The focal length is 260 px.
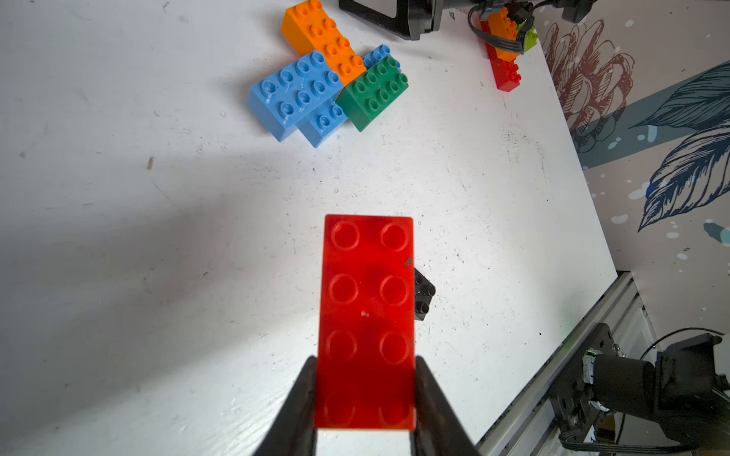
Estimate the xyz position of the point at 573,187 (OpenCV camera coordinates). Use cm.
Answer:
(39.2, -6.1, 47.6)

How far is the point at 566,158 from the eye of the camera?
19.07 inches

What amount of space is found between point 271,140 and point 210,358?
14.5 centimetres

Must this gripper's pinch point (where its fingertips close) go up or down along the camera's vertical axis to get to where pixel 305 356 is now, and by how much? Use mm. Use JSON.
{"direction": "down", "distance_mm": 39}

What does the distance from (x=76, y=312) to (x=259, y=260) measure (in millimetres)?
91

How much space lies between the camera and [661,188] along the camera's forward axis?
47.3cm

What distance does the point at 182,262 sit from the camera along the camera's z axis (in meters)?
0.16

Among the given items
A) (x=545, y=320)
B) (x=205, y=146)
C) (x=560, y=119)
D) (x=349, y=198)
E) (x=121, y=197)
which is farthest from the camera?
(x=560, y=119)

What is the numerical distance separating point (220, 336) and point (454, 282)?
0.22 meters

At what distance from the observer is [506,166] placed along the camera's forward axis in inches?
14.57

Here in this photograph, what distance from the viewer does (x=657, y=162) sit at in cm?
47.1

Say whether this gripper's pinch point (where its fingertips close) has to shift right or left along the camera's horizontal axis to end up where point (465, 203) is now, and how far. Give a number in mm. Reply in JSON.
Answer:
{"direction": "right", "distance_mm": 122}

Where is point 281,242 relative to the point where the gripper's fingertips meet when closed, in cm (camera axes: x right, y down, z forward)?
(-6.1, -3.7, 9.4)

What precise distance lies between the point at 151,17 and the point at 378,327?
23.9 centimetres

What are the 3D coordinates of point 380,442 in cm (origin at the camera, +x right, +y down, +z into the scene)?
(1.3, 15.9, 19.8)

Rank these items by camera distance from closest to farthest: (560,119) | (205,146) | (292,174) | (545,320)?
(205,146) → (292,174) → (545,320) → (560,119)

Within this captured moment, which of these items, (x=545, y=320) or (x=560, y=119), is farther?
(x=560, y=119)

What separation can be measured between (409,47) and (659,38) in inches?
18.94

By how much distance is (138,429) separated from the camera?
134 mm

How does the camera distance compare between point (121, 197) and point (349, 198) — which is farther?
point (349, 198)

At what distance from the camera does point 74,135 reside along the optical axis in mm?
143

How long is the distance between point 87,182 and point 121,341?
84 millimetres

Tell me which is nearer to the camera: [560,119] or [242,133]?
[242,133]

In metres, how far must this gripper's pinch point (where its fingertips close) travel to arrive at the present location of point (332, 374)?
0.02

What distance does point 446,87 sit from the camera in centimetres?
33.3

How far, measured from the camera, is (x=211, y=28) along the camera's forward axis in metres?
0.19

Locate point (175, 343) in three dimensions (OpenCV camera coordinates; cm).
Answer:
(-10.9, 6.5, 14.8)
